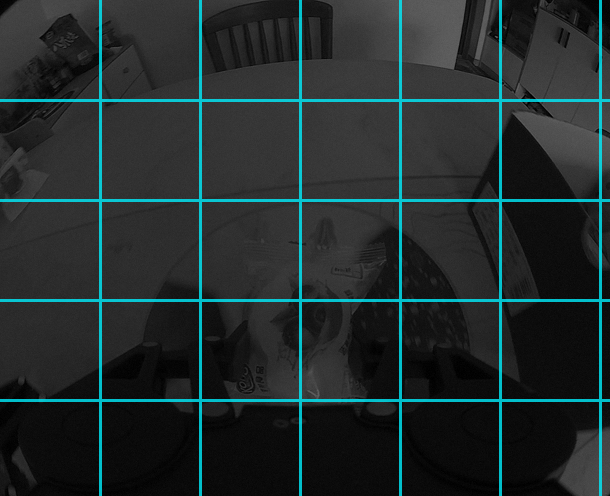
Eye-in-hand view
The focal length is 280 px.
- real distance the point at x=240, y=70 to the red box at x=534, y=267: 479 millimetres
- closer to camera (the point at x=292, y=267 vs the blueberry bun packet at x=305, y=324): the blueberry bun packet at x=305, y=324
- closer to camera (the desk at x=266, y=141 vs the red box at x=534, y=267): the red box
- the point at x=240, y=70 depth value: 389 millimetres
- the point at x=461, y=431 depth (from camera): 45 millimetres
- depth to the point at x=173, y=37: 730 millimetres
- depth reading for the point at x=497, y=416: 46 millimetres
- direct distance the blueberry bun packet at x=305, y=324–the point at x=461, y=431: 75 millimetres
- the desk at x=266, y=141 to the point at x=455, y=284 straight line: 234 millimetres
